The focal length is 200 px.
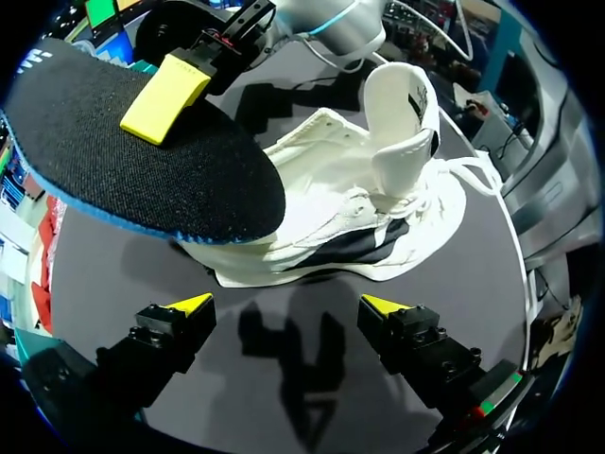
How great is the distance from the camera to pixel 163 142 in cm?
6.1

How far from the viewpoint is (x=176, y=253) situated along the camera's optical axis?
0.205 m

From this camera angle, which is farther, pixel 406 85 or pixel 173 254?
pixel 173 254

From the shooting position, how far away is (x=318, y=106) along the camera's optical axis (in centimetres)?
31.1

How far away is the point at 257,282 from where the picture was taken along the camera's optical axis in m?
0.177

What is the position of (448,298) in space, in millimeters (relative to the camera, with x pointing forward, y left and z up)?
(169, -178, -85)

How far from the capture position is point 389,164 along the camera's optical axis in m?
0.072

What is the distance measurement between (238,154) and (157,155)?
4.3 cm

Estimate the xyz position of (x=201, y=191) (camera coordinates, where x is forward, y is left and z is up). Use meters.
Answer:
(0.070, 0.035, 0.013)

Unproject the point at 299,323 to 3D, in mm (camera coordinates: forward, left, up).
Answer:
(172, -5, -92)

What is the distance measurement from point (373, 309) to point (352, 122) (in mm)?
295

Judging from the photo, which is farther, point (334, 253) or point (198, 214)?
point (334, 253)

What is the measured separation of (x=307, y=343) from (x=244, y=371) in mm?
69

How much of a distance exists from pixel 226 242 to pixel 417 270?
0.661 feet

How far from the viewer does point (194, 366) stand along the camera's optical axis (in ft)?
0.495

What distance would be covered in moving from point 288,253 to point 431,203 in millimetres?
128

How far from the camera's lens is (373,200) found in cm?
9.9

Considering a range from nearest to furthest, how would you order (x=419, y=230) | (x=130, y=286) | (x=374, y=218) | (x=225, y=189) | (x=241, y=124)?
(x=225, y=189) < (x=374, y=218) < (x=419, y=230) < (x=130, y=286) < (x=241, y=124)

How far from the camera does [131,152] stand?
50 mm

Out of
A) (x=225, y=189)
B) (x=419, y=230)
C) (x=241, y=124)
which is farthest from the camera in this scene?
(x=241, y=124)

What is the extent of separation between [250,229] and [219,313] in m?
0.139

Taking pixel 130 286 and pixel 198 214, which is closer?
pixel 198 214

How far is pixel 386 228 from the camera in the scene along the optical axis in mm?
135
